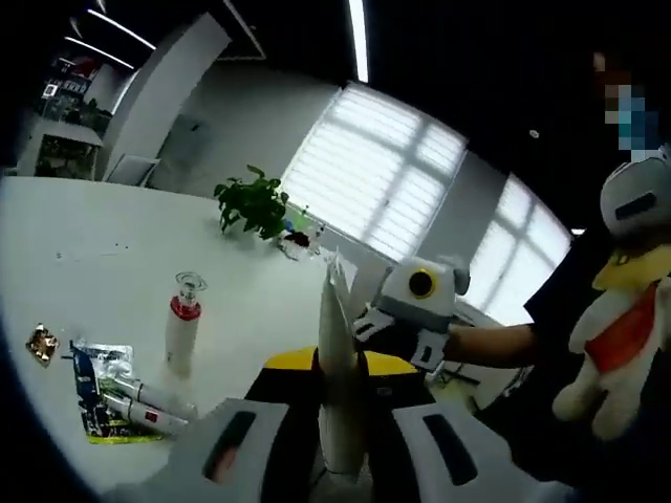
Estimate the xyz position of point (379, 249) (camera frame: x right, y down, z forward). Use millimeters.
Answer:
(435, -11, 2492)

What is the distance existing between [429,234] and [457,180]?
0.768 metres

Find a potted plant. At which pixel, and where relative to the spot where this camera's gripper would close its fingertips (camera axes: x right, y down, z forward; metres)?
(252, 204), offset (-0.376, -0.247, 0.759)

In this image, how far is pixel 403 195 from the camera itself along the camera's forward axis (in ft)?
7.943

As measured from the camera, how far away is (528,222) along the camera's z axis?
223.1 cm

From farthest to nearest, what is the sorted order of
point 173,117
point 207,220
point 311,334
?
point 173,117 > point 207,220 > point 311,334

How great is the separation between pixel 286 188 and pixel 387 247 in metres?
1.385

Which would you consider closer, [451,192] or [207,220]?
[207,220]

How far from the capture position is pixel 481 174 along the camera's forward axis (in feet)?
7.421

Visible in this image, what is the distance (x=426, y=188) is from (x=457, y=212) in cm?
47.5

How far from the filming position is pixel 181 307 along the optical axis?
0.730 ft

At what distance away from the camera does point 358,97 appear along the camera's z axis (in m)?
2.361

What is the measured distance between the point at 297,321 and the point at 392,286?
0.473 meters

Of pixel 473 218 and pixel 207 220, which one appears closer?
pixel 207 220

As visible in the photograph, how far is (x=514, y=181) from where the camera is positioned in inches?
86.91

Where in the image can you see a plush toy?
(629, 314)

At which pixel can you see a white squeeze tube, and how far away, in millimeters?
[339, 388], 91 millimeters

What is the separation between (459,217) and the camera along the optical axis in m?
2.336

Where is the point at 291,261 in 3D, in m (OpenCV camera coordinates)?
(-0.254, 0.055, 1.138)

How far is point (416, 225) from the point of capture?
7.974 feet

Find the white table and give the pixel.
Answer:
(94, 272)
